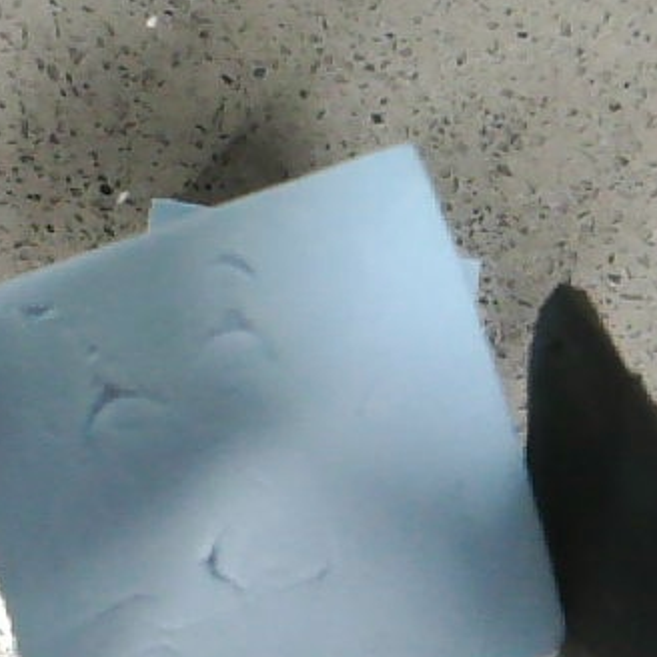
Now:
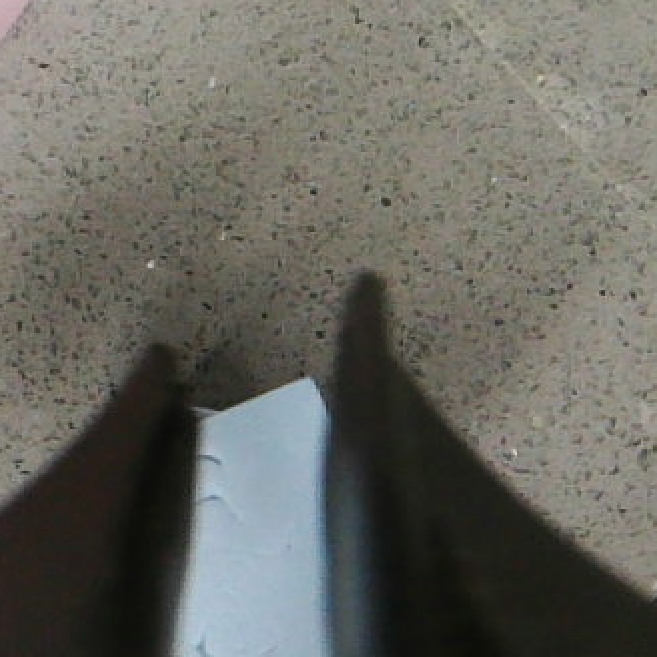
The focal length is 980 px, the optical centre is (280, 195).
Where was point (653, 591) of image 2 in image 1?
out of view
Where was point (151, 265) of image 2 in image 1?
[151, 22]
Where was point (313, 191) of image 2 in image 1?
out of view
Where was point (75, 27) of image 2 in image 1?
out of view
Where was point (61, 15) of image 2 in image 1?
out of view
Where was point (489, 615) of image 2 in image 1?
on the gripper
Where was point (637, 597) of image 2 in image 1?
on the gripper
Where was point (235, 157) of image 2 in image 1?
out of view
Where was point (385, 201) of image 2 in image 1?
out of view
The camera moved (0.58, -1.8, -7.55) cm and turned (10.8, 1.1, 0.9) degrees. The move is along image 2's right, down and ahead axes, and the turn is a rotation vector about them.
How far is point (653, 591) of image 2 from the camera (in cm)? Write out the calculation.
Same point in image 1: out of view, so can't triangulate
Depth by eye: about 29.5 cm
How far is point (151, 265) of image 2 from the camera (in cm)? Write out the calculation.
Same point in image 1: (151, 22)
Lens distortion: small
Without the rotation = (151, 22) rotated by (-10.8, -1.1, -0.9) degrees = (133, 210)
Disparity in y = 210 - 265 = -55 px
Pixels from centre = 210 - 195 = 15 px
Depth = (focal length * move down - pixels from centre * move ahead) / disparity = (980 * (-1.8) - 15 * (-7.55)) / (-55) = (-1764 - (-113.25)) / (-55) = -1650.75 / (-55) = 30.0 cm
